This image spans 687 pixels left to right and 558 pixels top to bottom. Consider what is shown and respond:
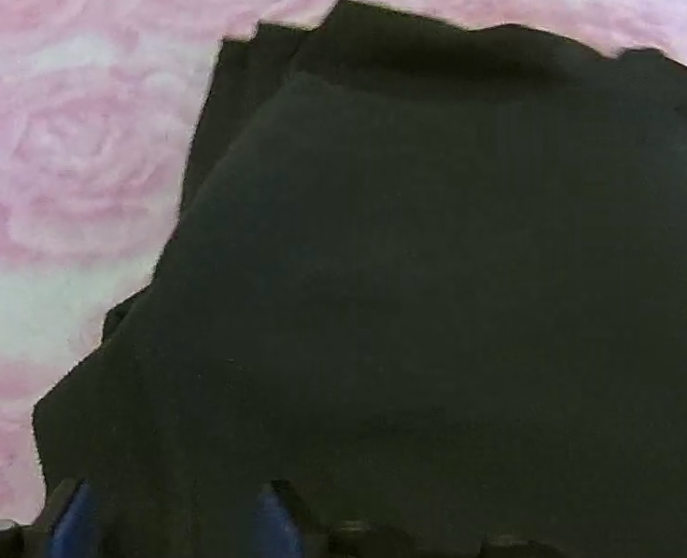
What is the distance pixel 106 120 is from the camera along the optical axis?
292mm

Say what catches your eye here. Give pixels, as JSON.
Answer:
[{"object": "black garment", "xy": [501, 312]}]

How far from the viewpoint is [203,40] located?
0.326m

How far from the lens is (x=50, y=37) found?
0.312 metres

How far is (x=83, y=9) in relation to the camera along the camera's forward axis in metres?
0.325

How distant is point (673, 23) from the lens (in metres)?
0.430
